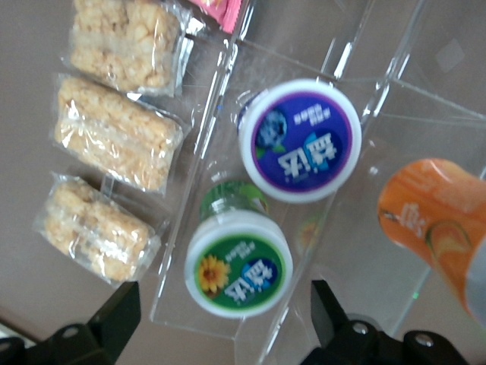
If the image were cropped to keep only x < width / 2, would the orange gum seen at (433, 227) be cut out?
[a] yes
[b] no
a
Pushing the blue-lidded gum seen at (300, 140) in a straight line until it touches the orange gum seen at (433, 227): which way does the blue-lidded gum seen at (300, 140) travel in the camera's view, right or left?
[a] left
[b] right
b
